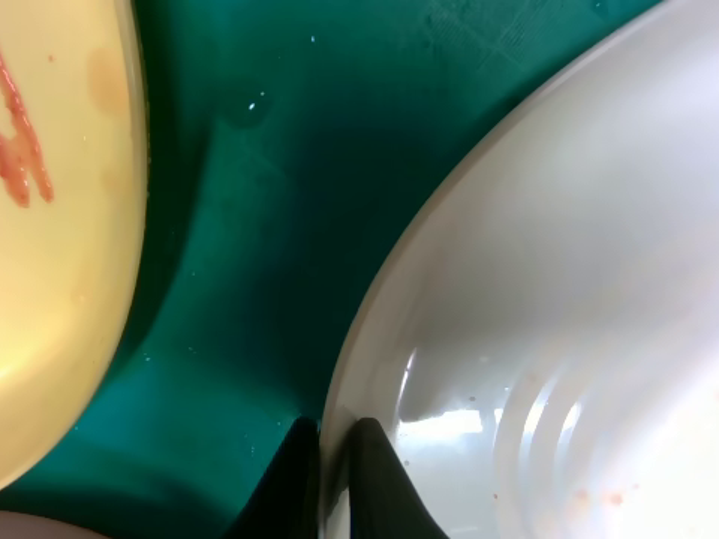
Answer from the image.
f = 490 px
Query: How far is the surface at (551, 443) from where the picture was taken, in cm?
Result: 10 cm
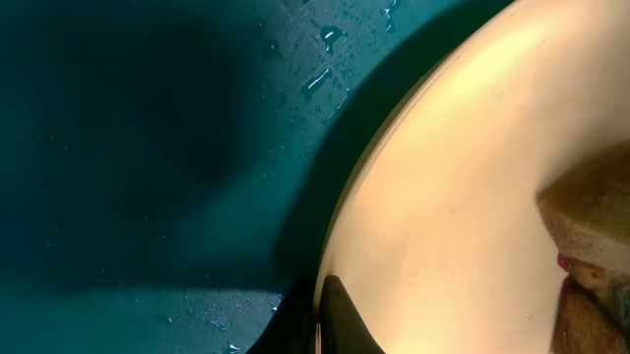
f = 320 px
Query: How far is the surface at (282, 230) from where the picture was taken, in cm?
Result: 9 cm
